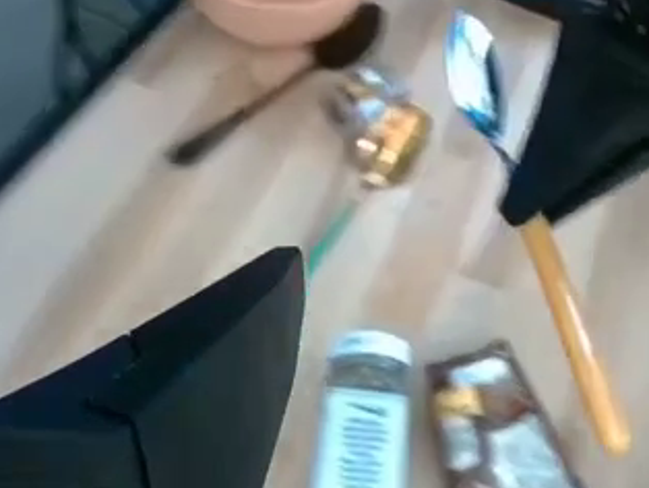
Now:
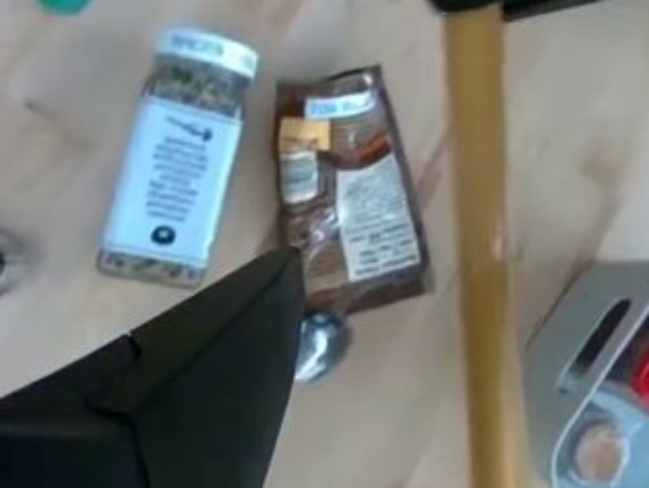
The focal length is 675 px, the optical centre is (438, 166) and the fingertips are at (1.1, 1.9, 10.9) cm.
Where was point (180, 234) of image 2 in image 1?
out of view
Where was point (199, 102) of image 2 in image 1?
[369, 386]
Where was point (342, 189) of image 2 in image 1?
[498, 453]
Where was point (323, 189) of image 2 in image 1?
[483, 456]
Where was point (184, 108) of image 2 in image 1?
[359, 392]
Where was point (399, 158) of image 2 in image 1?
[542, 417]
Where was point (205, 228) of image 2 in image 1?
out of view
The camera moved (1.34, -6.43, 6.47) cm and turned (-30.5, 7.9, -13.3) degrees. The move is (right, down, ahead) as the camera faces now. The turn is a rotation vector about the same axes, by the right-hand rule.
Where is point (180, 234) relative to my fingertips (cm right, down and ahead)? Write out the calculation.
Match in image 1: out of view, so can't triangulate
Depth ~ 27.6 cm
Right of the camera = (x - centre x) * depth / focal length = (180 - 438) * 27.6 / 675 = -10.5 cm
Down from the camera = (y - centre y) * depth / focal length = (234 - 166) * 27.6 / 675 = 2.8 cm
From the fingertips = (right, down, depth) - fingertips = (-10.5, 2.8, 27.6) - (1.1, 1.9, 10.9) = (-11.6, 0.9, 16.7) cm
Between the fingers? no
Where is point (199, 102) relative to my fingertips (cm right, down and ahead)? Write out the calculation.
Match in image 1: (369, 386)
Lens distortion: small
Without the rotation = (369, 386) rotated by (30.5, -7.9, 13.3) degrees = (267, -13)
Disparity in y = -13 - 102 = -115 px
Pixels from centre = -13 - 166 = -179 px
Depth = (focal length * move down - pixels from centre * move ahead) / disparity = (675 * (-6.43) - (-179) * 6.47) / (-115) = (-4340.25 - (-1158.13)) / (-115) = -3182.12 / (-115) = 27.7 cm
Right of the camera = (x - centre x) * depth / focal length = (199 - 438) * 27.7 / 675 = -9.8 cm
Down from the camera = (y - centre y) * depth / focal length = (102 - 166) * 27.7 / 675 = -2.6 cm
From the fingertips = (right, down, depth) - fingertips = (-9.8, -2.6, 27.7) - (1.1, 1.9, 10.9) = (-10.9, -4.5, 16.8) cm
Between the fingers? no
